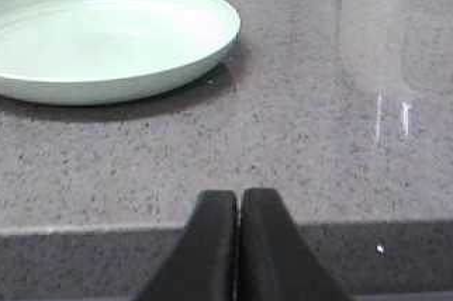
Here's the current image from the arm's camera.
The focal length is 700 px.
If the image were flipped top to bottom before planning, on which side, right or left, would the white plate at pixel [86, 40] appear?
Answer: left
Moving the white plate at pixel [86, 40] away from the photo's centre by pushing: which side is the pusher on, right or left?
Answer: right
